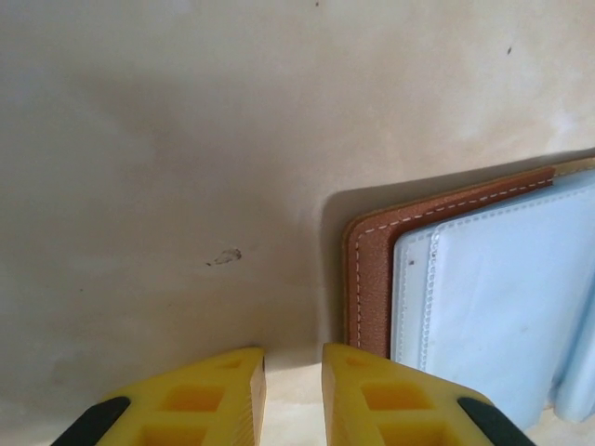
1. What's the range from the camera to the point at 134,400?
62 millimeters
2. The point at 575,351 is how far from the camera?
118 millimeters
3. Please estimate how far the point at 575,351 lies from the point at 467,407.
87 millimeters
